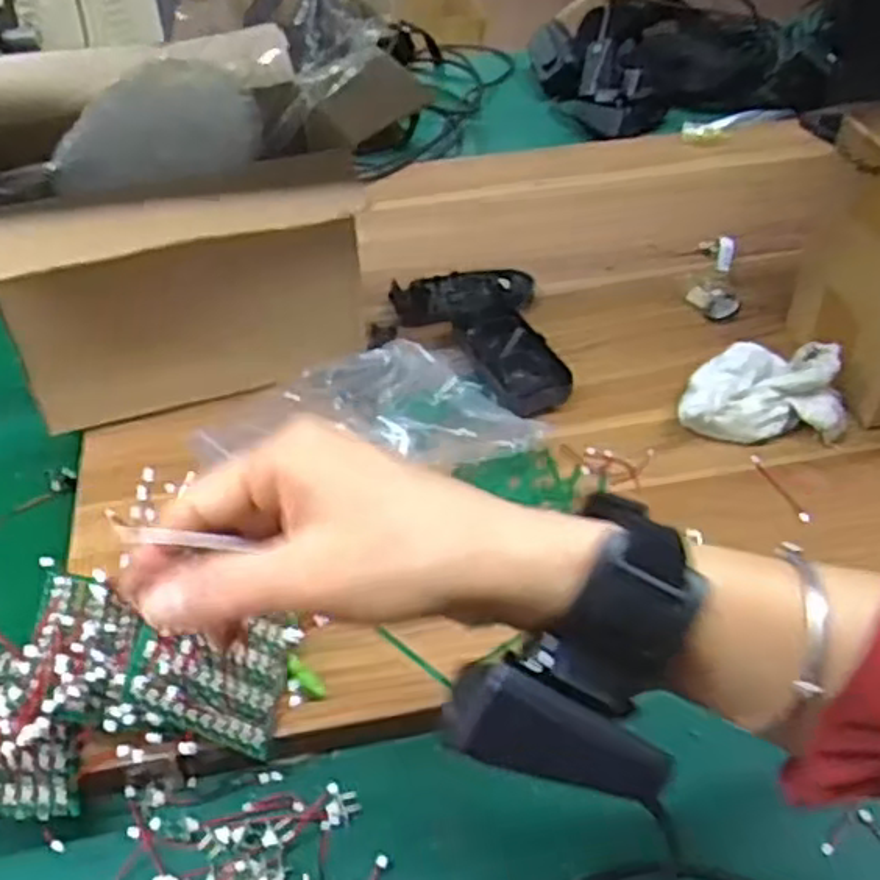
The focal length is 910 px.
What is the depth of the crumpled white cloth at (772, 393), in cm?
60.3
